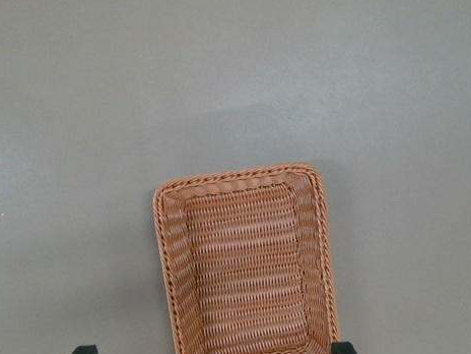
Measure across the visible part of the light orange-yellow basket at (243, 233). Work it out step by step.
Actual span ≈ 24.2 cm
Edge pixels: (167, 293), (331, 271)
Apparent span = √((331 - 167)² + (293 - 271)²) = 165 px
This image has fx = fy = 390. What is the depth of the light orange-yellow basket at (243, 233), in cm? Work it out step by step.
Depth = focal length · actual span / apparent span = 390 · 24.2 / 165 = 57.2 cm
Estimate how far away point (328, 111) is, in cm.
60.0
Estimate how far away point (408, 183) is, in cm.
61.5
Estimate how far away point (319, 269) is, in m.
0.584
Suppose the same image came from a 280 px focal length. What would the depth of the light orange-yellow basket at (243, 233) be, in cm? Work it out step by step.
Depth = focal length · actual span / apparent span = 280 · 24.2 / 165 = 41.1 cm
